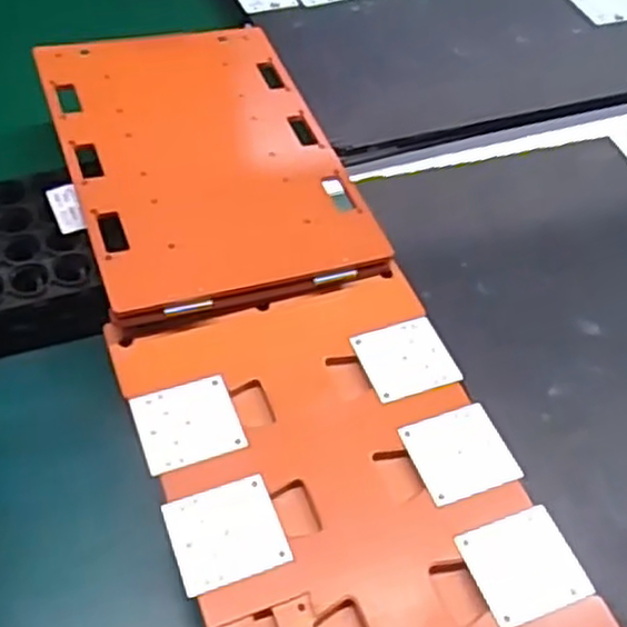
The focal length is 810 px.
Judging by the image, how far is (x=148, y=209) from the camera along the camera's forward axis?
45.4 centimetres

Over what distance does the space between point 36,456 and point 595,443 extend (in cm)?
30.3

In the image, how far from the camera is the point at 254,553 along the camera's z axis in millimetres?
356

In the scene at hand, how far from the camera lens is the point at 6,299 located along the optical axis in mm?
435

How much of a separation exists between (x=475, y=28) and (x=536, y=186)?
7.30 inches

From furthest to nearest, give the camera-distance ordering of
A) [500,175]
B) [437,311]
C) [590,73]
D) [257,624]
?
1. [590,73]
2. [500,175]
3. [437,311]
4. [257,624]

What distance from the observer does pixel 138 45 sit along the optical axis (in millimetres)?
544

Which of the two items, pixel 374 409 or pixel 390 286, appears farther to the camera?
pixel 390 286

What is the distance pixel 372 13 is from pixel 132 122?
0.921 feet

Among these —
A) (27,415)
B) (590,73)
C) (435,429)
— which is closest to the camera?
(435,429)

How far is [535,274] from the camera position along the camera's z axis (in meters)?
0.521

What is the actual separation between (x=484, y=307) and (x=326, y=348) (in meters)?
0.122

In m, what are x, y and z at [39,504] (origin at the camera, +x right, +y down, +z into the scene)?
(-0.139, 0.097, 0.412)

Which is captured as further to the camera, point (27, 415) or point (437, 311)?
point (437, 311)

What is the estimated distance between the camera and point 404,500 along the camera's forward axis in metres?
0.379

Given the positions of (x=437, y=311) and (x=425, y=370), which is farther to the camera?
(x=437, y=311)

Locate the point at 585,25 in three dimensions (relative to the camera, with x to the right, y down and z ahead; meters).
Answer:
(0.236, -0.250, 0.692)

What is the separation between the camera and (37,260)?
449 millimetres

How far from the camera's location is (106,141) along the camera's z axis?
0.484 meters

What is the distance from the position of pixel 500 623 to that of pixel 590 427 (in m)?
0.144

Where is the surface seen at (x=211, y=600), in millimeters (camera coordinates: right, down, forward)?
(-43, 121, 342)

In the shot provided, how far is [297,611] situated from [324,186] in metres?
0.249

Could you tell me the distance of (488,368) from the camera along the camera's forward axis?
46.9cm
